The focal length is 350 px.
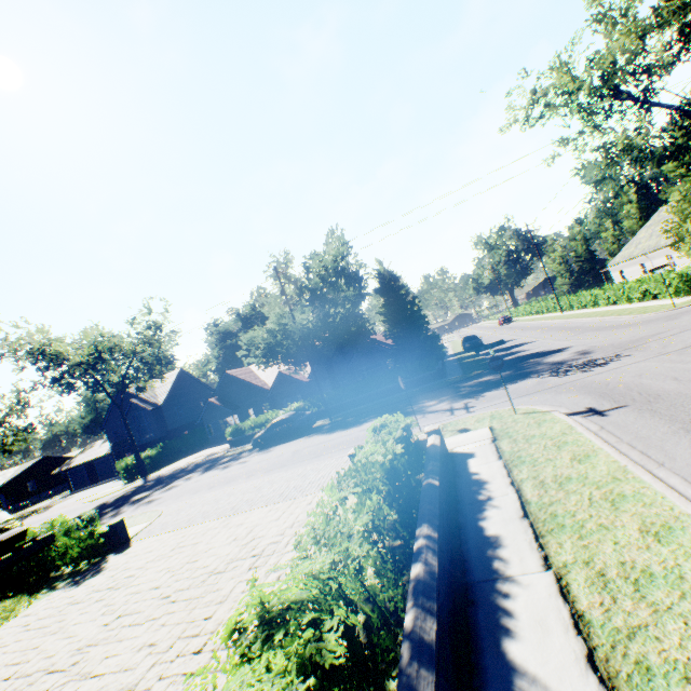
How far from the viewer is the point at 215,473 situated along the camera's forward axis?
21.7 metres

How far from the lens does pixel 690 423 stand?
7.14m

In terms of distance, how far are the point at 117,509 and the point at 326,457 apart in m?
16.3

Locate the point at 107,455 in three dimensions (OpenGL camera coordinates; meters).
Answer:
(-31.63, -14.56, -45.91)

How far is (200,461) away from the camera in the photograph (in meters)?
29.8

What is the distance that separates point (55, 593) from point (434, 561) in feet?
43.6

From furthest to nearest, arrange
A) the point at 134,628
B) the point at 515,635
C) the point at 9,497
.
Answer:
the point at 9,497, the point at 134,628, the point at 515,635

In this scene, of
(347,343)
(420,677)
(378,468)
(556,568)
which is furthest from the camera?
(347,343)

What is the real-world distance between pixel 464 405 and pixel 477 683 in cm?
1265

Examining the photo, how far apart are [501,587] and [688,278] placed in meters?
26.4

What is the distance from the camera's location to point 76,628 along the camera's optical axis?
26.8 ft

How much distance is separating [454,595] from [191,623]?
5.19m

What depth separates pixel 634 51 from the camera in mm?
19219

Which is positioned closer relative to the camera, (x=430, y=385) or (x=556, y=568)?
(x=556, y=568)

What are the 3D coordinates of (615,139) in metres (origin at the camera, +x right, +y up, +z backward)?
(20.74, 15.78, -26.50)

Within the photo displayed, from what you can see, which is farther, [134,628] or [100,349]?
[100,349]

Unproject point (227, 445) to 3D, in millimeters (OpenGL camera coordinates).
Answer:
(-12051, -10180, -35219)

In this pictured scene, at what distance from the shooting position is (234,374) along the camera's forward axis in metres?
41.6

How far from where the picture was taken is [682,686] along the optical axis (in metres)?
2.92

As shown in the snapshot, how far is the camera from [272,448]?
23094 mm

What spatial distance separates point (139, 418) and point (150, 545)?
47.5 metres

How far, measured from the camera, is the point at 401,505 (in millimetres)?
6117

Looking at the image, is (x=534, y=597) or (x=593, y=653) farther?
(x=534, y=597)
